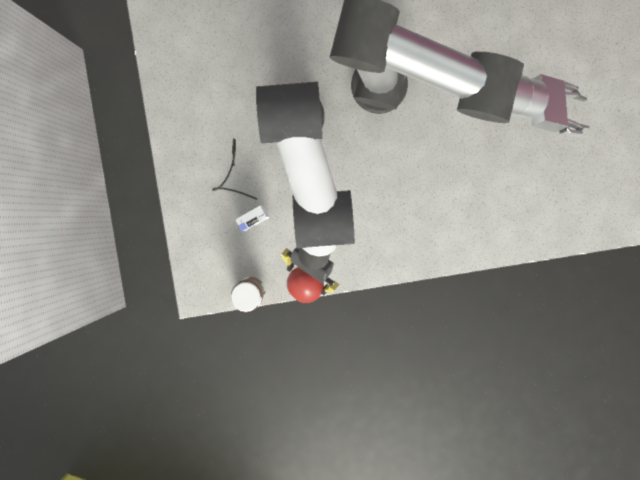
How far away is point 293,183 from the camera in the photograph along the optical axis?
5.306ft

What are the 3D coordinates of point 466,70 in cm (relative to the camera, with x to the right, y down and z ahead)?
(26.1, -30.2, 165.6)

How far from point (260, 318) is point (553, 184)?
1273mm

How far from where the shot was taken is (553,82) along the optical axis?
5.847 feet

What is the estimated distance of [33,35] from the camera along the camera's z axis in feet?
8.364

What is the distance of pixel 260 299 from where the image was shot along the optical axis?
204.5cm

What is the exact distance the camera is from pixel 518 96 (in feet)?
5.586

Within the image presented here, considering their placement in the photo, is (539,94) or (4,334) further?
(4,334)

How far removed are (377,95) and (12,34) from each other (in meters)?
0.987

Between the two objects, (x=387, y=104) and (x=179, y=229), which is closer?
(x=387, y=104)

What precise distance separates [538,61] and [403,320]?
3.941 feet

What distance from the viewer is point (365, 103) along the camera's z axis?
2.118 metres

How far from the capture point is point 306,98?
1.533m

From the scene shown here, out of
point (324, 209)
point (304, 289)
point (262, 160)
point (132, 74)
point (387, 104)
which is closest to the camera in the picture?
point (324, 209)

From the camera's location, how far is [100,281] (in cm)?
284.4

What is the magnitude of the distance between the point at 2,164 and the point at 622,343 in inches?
81.53

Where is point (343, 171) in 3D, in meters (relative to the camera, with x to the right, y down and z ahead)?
(0.055, -0.160, 2.173)

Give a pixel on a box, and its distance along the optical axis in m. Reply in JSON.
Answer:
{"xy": [252, 218], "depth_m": 2.083}
